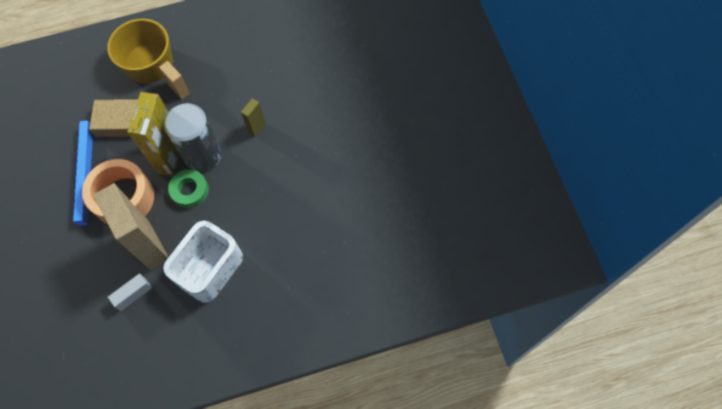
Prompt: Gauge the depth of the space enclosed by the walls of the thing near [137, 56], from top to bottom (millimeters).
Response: 56 millimetres

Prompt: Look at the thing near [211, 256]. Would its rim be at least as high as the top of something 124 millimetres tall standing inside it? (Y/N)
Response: N

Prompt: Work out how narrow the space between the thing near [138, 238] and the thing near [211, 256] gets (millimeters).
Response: 25 millimetres

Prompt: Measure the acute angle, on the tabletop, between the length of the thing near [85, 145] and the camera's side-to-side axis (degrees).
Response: 84 deg

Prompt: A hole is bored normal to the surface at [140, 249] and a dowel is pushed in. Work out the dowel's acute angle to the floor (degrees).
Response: 0 deg

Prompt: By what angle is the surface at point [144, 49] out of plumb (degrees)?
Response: 89 deg

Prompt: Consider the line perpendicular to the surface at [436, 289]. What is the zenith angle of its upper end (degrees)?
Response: 0 deg

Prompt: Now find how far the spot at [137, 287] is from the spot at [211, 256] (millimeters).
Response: 122 millimetres

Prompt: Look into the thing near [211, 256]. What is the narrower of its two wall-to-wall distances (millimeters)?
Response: 60 millimetres

